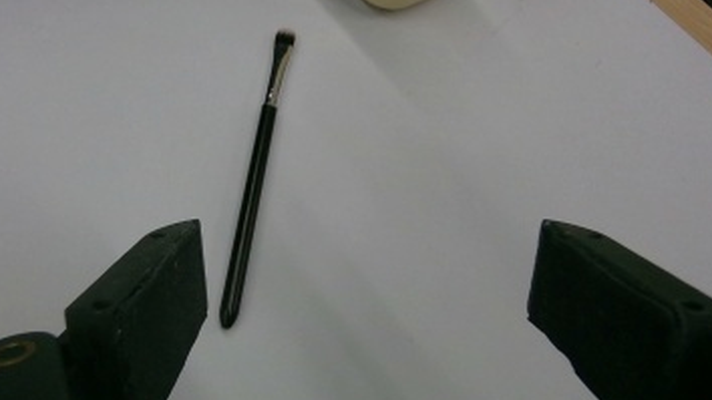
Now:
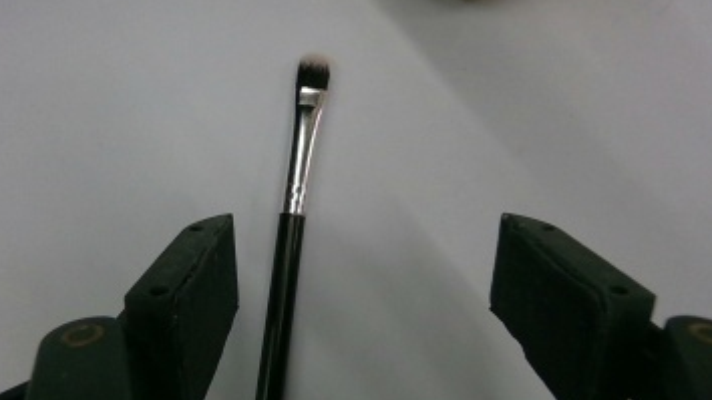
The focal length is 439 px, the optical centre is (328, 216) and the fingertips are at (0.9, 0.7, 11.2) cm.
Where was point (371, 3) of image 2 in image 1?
[321, 8]
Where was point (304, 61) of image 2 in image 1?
[279, 31]
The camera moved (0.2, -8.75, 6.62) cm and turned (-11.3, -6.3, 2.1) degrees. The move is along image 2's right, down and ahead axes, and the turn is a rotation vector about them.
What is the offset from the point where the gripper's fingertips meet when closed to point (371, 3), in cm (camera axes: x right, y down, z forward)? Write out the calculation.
Match in image 1: (321, 8)
Lens distortion: small
Corrected for the turn = (321, 8) rotated by (11.3, 6.3, -2.1) degrees = (361, -112)
Disparity in y = -112 - 3 = -115 px
Pixels from centre = -112 - 216 = -328 px
Depth = (focal length * move down - pixels from centre * move ahead) / disparity = (439 * (-8.75) - (-328) * 6.62) / (-115) = (-3841.25 - (-2171.36)) / (-115) = -1669.89 / (-115) = 14.5 cm
Right of the camera = (x - centre x) * depth / focal length = (371 - 328) * 14.5 / 439 = 1.4 cm
Down from the camera = (y - centre y) * depth / focal length = (3 - 216) * 14.5 / 439 = -7.0 cm
Offset = (right, down, depth) - fingertips = (1.4, -7.0, 14.5) - (0.9, 0.7, 11.2) = (0.5, -7.7, 3.3) cm
Between the fingers? no
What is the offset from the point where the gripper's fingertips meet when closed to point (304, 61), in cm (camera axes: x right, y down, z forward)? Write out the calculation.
Match in image 1: (279, 31)
Lens distortion: small
Corrected for the turn = (279, 31) rotated by (11.3, 6.3, -2.1) degrees = (316, -79)
Disparity in y = -79 - 61 = -140 px
Pixels from centre = -79 - 216 = -295 px
Depth = (focal length * move down - pixels from centre * move ahead) / disparity = (439 * (-8.75) - (-295) * 6.62) / (-140) = (-3841.25 - (-1952.9)) / (-140) = -1888.35 / (-140) = 13.5 cm
Right of the camera = (x - centre x) * depth / focal length = (304 - 328) * 13.5 / 439 = -0.7 cm
Down from the camera = (y - centre y) * depth / focal length = (61 - 216) * 13.5 / 439 = -4.8 cm
Offset = (right, down, depth) - fingertips = (-0.7, -4.8, 13.5) - (0.9, 0.7, 11.2) = (-1.6, -5.5, 2.3) cm
Between the fingers? no
